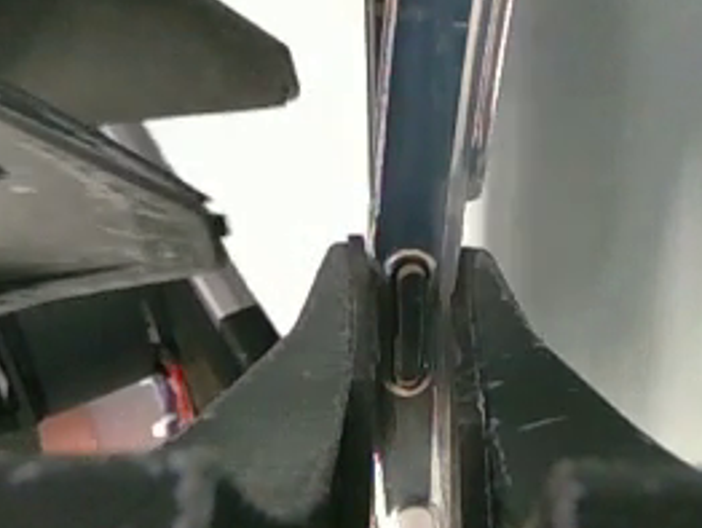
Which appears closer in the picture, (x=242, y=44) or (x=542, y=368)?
(x=542, y=368)

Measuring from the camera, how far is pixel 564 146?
0.601 feet

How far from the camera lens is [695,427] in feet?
0.585

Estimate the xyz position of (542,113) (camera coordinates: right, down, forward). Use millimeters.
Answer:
(35, -27, 186)

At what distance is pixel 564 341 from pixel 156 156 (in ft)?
0.862

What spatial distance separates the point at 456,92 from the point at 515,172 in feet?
0.303

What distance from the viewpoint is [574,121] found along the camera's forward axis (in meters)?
0.178

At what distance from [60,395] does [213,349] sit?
6.6 cm

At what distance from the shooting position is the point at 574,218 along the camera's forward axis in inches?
7.39

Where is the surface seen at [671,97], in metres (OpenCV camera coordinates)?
(0.049, -0.025, 0.154)

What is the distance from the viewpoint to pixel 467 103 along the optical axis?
0.366 feet

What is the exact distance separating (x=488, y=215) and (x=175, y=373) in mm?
282

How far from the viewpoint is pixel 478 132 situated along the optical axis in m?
0.116

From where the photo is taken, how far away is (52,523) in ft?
0.114

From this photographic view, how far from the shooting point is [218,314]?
1.413ft

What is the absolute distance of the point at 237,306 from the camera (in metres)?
0.426

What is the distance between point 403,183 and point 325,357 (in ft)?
0.080

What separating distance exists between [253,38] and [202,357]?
0.257 metres

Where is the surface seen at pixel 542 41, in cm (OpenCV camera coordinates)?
(3.3, -3.9, 17.8)
